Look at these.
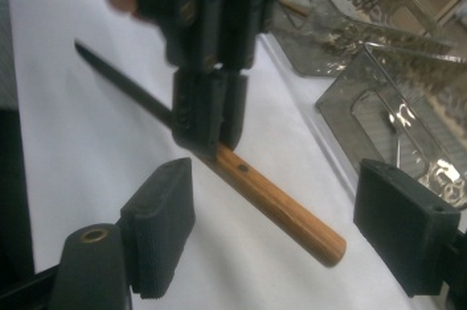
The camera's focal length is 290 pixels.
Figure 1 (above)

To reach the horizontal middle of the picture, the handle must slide left.
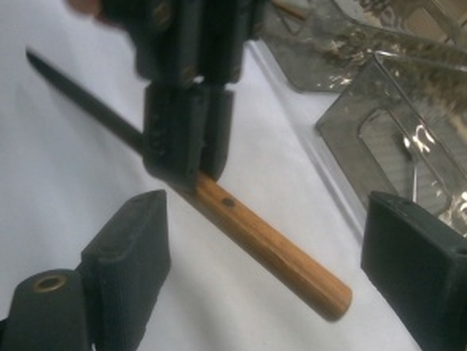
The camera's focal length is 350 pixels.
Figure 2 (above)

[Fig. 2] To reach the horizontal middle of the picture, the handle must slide left.
